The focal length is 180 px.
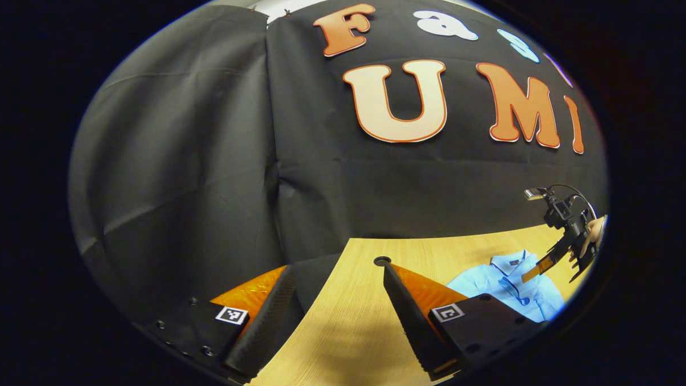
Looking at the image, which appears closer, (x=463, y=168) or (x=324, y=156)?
(x=463, y=168)

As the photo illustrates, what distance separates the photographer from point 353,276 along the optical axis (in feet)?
1.487

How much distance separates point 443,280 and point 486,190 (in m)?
0.361

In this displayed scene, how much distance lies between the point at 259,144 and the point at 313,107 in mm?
245

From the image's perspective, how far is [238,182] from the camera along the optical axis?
47.6 cm

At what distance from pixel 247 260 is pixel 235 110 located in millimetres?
547

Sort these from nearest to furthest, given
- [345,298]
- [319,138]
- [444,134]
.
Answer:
1. [345,298]
2. [444,134]
3. [319,138]

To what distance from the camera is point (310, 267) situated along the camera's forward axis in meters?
0.666

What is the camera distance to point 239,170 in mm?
479

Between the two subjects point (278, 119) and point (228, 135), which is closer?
point (228, 135)

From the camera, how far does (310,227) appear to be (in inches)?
26.46

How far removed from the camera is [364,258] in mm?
533

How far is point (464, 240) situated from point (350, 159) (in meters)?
0.517

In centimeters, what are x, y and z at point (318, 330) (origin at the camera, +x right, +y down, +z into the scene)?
(-4.9, 32.2, 27.1)

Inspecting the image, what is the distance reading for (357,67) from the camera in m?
0.502

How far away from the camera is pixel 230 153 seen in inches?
17.83

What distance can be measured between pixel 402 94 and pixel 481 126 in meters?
0.277

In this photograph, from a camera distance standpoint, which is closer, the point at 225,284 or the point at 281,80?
the point at 225,284

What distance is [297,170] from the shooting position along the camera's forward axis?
61.7cm

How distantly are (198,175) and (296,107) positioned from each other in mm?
420

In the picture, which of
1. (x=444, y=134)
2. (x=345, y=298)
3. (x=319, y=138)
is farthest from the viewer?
(x=319, y=138)

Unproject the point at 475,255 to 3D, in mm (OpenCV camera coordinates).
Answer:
(401, 211, 409)

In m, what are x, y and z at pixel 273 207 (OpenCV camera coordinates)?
(-0.239, 0.055, 0.588)
